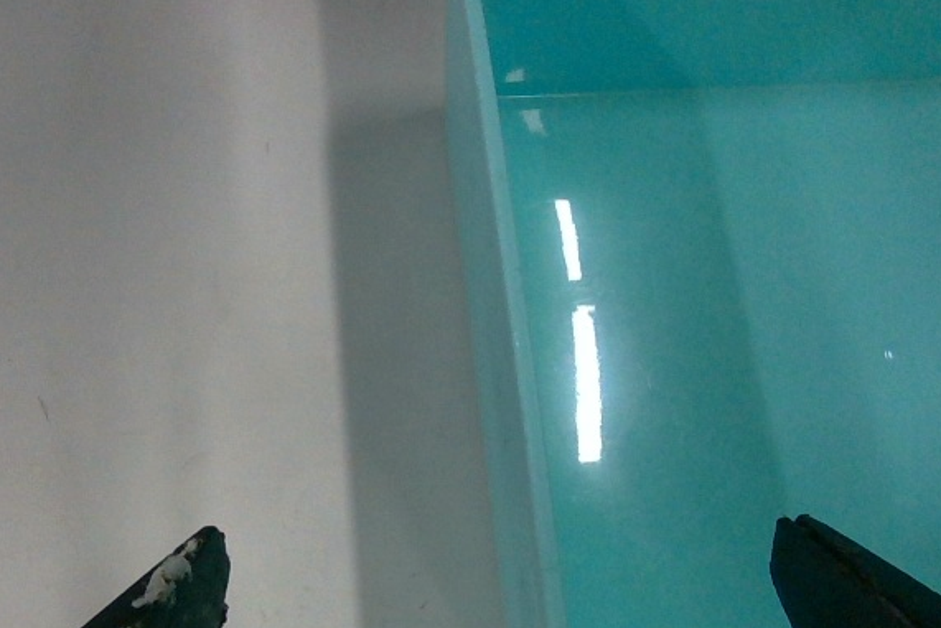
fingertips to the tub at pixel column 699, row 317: 16.1cm
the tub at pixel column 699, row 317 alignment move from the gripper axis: 7.9cm right, 2.3cm down
